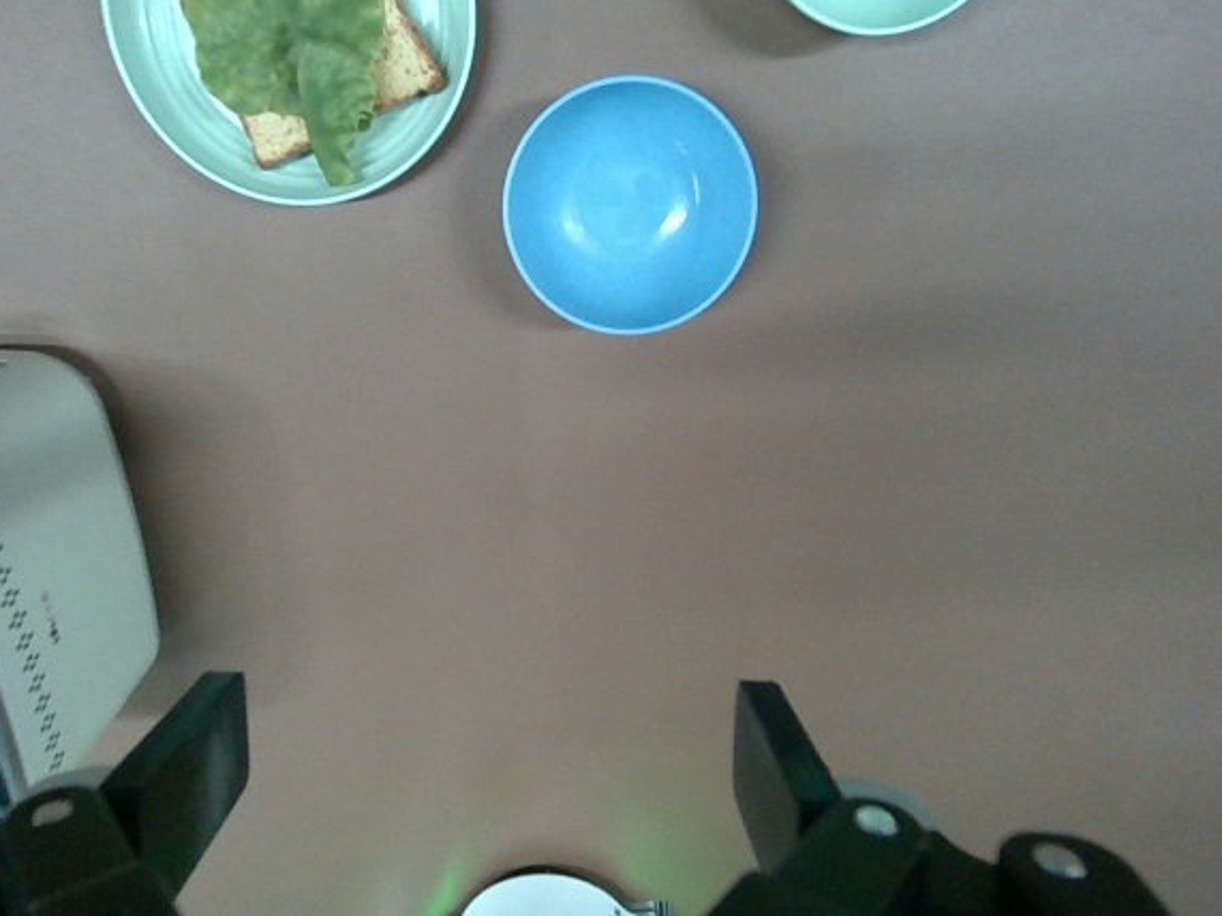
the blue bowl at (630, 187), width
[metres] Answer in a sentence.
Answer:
The true width of the blue bowl at (630, 187) is 0.135 m.
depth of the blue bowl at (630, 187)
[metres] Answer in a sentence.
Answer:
The range from the camera to the blue bowl at (630, 187) is 0.486 m.
